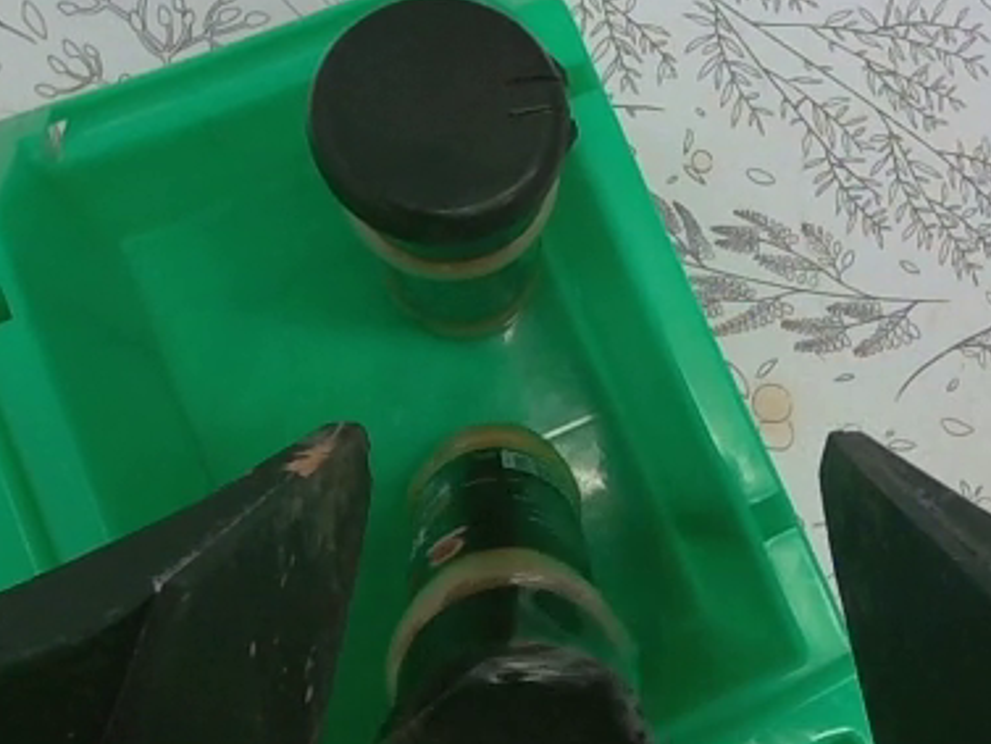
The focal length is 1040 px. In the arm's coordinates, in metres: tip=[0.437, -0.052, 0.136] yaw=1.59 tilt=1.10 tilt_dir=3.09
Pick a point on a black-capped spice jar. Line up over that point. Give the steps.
Black-capped spice jar: pixel (440, 116)
Where the gripper would land: (535, 500)
Error right in the picture ≈ -0.024 m
Error up in the picture ≈ 0.050 m
Picture right, in the arm's axes = (cos(yaw), sin(yaw)) = (cos(1.59), sin(1.59)) = (-0.019, 1.000)
Picture up, in the arm's axes = (-sin(yaw), cos(yaw)) = (-1.000, -0.019)
Move = error right × picture right + error up × picture up = -0.024 × (-0.019, 1.000) + 0.050 × (-1.000, -0.019) = (-0.050, -0.025) m
New position = tip + move = (0.437, -0.052) + (-0.050, -0.025) = (0.387, -0.077) m
Distance to move = √((-0.050)² + (-0.025)²) = 0.056 m
Lined up before the move (within 0.02 m)? 0.056 ≥ 0.02, so no
